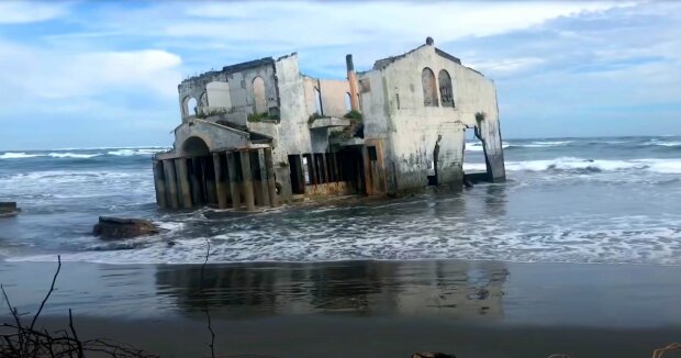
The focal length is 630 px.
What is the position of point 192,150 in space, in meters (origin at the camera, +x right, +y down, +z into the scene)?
(-5.76, -1.09, 24.58)

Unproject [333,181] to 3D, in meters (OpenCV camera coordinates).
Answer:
(-0.30, 0.11, 26.08)

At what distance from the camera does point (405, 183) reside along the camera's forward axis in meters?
24.8

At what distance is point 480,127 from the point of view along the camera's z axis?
95.9ft

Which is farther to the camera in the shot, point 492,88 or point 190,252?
point 492,88

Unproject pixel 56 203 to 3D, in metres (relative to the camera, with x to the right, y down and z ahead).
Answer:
(-12.94, 1.13, 28.70)

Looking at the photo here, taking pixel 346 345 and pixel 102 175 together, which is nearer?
pixel 346 345

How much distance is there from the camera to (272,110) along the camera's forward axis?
25203 mm

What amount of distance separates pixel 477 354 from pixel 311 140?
1957 cm

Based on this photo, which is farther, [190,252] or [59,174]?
[59,174]

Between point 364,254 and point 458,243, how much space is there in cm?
204

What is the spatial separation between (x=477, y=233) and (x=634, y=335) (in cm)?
782

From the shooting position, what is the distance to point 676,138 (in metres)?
69.5

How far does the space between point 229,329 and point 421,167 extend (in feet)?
63.8

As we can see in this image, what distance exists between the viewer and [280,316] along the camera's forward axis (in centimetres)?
745

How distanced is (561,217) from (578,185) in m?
11.7

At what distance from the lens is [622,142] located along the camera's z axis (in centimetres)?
6450

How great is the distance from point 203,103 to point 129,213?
6070mm

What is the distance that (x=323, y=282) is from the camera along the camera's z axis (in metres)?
9.50

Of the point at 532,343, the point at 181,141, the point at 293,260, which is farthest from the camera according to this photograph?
the point at 181,141

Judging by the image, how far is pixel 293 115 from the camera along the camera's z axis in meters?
24.0

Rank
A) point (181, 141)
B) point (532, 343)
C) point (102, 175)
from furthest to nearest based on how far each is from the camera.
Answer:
point (102, 175) → point (181, 141) → point (532, 343)

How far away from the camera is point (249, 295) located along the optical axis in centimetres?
877
